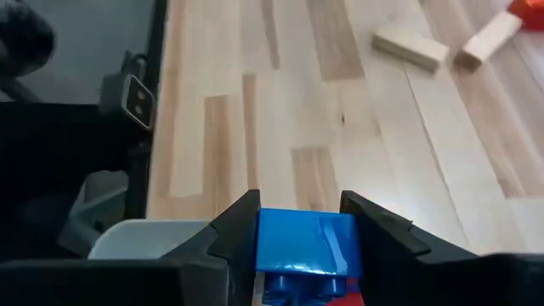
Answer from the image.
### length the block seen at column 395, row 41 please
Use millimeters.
About 77 mm

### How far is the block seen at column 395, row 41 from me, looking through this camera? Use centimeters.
About 29.5 cm

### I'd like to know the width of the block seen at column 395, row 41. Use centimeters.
About 3.0 cm

